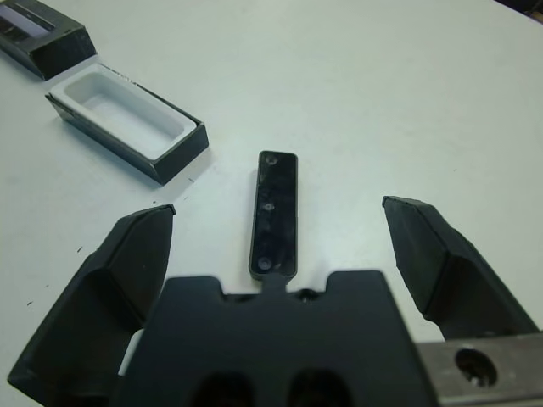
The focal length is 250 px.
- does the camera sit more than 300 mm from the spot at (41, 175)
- no
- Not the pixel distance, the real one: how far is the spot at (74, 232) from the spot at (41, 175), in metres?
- The distance is about 0.053 m.
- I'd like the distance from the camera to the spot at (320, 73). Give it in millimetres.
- Roughly 250 mm from the viewpoint.
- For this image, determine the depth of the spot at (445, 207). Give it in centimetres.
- Its depth is about 18.8 cm.
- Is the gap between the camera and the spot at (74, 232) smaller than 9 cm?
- no
